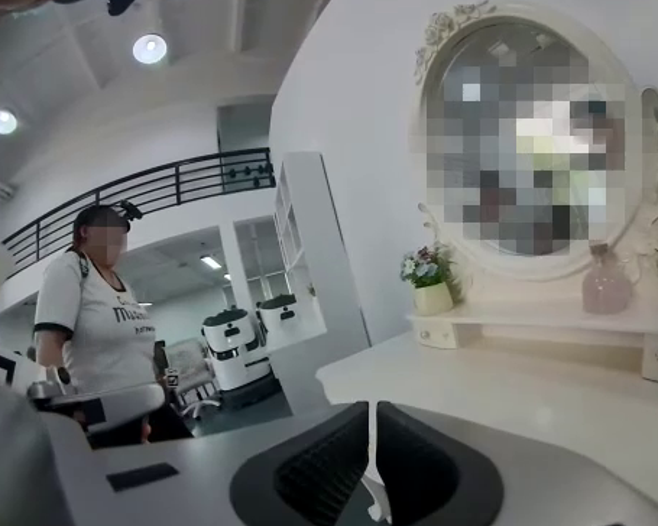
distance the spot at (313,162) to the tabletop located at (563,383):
5.2 ft
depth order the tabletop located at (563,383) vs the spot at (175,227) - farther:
The spot at (175,227)
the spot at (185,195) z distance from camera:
11.0 ft
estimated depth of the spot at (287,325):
8.2 ft
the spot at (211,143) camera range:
12.0 ft
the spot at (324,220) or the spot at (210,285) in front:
The spot at (324,220)
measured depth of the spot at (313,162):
4.7 ft
